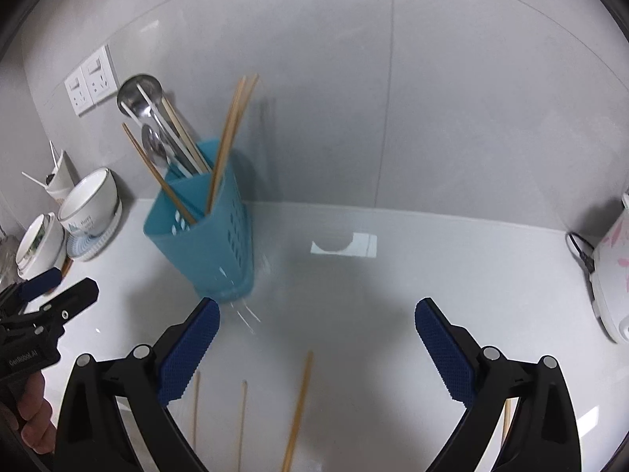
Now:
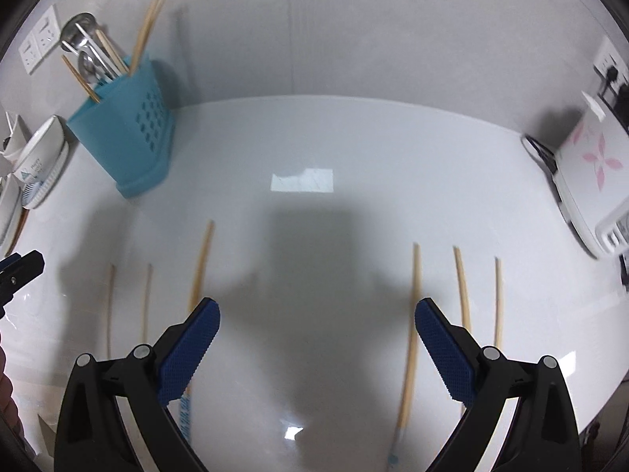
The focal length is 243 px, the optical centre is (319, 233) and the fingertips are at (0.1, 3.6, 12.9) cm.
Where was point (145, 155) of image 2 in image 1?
[234, 272]
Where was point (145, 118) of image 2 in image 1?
[234, 232]
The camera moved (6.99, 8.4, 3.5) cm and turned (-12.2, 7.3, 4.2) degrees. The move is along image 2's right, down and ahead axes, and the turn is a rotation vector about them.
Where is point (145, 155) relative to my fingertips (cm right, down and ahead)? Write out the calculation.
In image 1: (234, 272)
Lens distortion: too large to triangulate
Depth ≈ 21.0 cm
Right of the camera ≈ -19.4 cm
Down from the camera ≈ -8.7 cm
Offset = (right, down, depth) - fingertips = (-19.4, -8.7, 21.0) - (0.1, 3.6, 12.9) = (-19.5, -12.3, 8.1) cm
If I closed now, would that point be between the fingertips? no
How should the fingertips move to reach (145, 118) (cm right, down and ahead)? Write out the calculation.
In image 1: (234, 232)
Lens distortion: too large to triangulate
Depth ≈ 20.0 cm
Right of the camera ≈ -19.6 cm
Down from the camera ≈ -13.0 cm
Offset = (right, down, depth) - fingertips = (-19.6, -13.0, 20.0) - (0.1, 3.6, 12.9) = (-19.7, -16.6, 7.1) cm
If I closed now, would that point be between the fingertips? no
